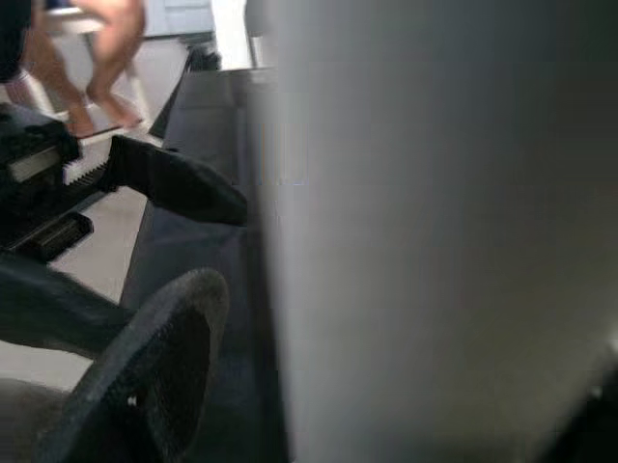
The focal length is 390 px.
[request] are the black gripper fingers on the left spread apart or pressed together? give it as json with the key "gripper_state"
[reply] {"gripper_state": "spread apart"}
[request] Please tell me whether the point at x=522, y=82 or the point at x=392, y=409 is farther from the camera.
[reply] I'd go with the point at x=392, y=409.
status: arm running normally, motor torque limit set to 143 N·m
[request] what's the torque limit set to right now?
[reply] 143 N·m
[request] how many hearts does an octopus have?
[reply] an octopus has three hearts.
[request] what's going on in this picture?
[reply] a black gripper is on the left above a dark surface, a big blurry grey thing fills most of the right side, and someone's bare legs and feet show in the background at the top left.
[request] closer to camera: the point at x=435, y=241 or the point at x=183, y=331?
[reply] The point at x=435, y=241 is the nearer one.
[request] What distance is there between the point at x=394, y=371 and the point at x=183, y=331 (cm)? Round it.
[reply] Approximately 4 centimeters.
